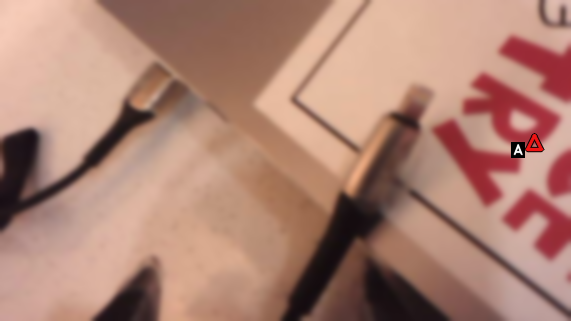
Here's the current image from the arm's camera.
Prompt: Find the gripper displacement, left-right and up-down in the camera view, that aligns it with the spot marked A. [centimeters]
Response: 5.2 right, 3.0 up

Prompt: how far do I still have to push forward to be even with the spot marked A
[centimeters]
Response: 0.7

